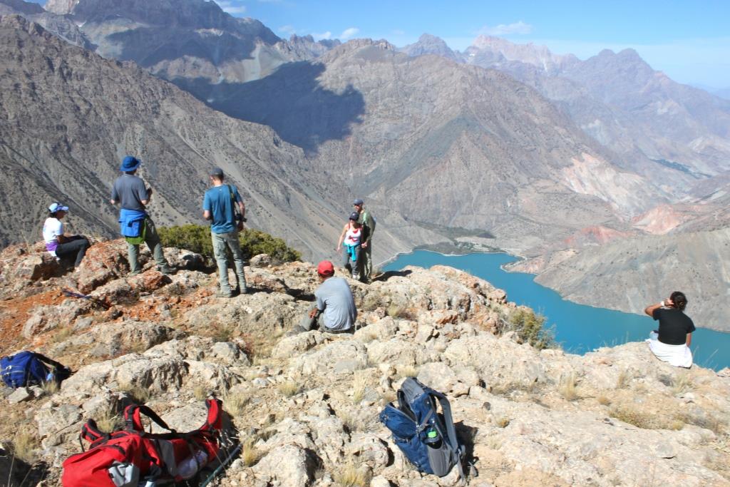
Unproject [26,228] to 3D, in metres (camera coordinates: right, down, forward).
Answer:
(-46.08, -2.04, 63.12)

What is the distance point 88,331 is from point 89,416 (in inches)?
98.3

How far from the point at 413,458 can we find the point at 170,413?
2.52m

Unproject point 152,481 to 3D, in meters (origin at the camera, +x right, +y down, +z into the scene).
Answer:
(-1.54, 1.73, 3.37)

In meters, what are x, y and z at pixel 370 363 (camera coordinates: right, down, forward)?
(0.07, 1.59, 6.18)

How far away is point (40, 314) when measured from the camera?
708 centimetres

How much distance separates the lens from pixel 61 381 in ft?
17.3

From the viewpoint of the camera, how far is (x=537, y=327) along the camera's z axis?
9.78 m

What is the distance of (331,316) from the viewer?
7.13 m

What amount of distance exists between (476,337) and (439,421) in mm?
3132

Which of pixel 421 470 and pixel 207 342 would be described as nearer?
pixel 421 470

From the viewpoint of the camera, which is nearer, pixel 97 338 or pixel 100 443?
pixel 100 443

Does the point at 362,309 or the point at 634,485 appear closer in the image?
the point at 634,485

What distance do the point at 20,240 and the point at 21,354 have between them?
6969cm

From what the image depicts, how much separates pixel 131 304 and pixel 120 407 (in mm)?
3460

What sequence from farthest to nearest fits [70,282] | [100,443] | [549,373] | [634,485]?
[70,282], [549,373], [634,485], [100,443]

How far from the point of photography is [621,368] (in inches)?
259

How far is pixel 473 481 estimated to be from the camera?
4.11m

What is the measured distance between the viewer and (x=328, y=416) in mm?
4828

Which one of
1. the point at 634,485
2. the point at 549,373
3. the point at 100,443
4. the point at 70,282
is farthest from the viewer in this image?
the point at 70,282

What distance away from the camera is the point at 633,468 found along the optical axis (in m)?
4.31

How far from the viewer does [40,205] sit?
219ft

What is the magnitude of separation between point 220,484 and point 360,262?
6.80 metres
